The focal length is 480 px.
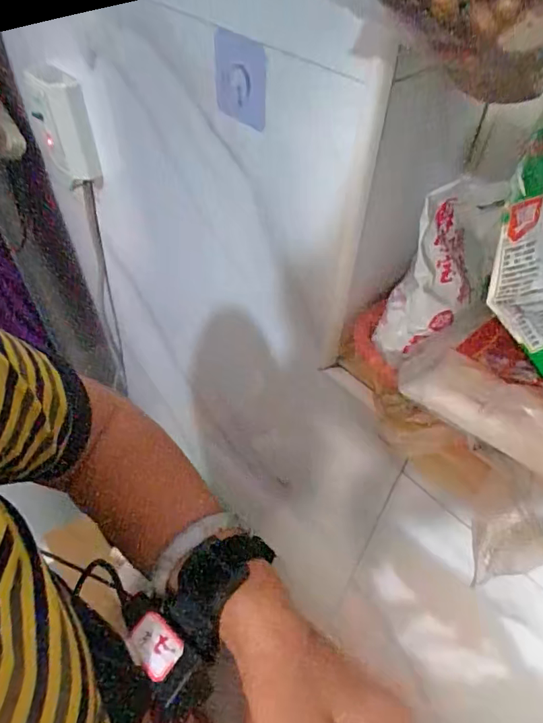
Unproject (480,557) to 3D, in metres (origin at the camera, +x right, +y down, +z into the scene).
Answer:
(0.122, 0.114, 0.281)

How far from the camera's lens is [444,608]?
521 millimetres

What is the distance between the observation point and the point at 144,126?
1.703 feet

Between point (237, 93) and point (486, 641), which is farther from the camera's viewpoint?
point (486, 641)

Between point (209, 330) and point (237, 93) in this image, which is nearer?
point (237, 93)

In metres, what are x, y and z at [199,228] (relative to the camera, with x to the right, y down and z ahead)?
(-0.088, -0.161, 0.583)

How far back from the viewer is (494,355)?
318 mm

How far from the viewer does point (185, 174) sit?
0.527 meters

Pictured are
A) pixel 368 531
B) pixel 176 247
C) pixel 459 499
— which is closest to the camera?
pixel 459 499

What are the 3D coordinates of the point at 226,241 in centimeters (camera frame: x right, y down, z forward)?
(-5.5, -14.4, 57.7)

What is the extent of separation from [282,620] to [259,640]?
16 millimetres

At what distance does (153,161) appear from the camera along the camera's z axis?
21.91 inches

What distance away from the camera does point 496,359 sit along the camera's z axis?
316mm

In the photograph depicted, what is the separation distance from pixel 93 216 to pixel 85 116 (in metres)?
0.187

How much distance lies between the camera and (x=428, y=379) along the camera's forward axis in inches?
13.68

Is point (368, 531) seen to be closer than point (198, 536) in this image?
No

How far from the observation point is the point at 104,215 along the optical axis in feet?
2.332

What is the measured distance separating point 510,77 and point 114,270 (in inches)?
25.09

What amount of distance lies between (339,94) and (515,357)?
0.721ft

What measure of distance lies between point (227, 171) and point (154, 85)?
0.107 m

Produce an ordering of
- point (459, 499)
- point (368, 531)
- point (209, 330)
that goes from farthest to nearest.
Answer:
point (209, 330)
point (368, 531)
point (459, 499)

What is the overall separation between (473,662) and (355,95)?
0.577 metres

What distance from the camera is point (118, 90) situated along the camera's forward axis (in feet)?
1.676
